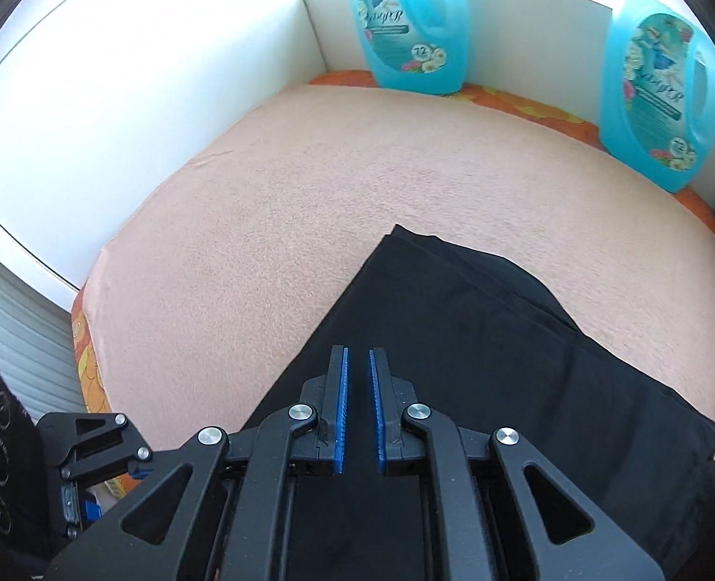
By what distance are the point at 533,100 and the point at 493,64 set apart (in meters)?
0.08

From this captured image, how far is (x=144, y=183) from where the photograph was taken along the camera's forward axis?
33.5cm

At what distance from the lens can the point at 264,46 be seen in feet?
1.16

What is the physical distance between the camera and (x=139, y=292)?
0.24 m

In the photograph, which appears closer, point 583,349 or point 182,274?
point 583,349

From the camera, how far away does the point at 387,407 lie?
3.08 inches

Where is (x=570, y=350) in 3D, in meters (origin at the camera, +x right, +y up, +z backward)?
(0.120, -0.035, -0.130)

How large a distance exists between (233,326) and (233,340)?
0.01 metres

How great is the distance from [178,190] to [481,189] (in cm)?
36.9

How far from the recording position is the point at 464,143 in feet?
0.82

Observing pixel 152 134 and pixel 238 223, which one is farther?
pixel 152 134

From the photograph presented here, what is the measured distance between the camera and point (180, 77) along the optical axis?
0.930 ft

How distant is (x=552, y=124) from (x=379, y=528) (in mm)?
422

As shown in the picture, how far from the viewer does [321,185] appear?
254 mm

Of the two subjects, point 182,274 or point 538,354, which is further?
point 182,274

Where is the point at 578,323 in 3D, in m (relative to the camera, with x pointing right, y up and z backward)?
(0.141, -0.022, -0.145)

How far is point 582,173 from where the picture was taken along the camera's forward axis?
0.672ft

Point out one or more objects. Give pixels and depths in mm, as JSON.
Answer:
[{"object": "orange flowery cloth", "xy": [516, 101], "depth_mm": 295}, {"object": "white wall", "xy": [164, 78], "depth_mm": 265}]
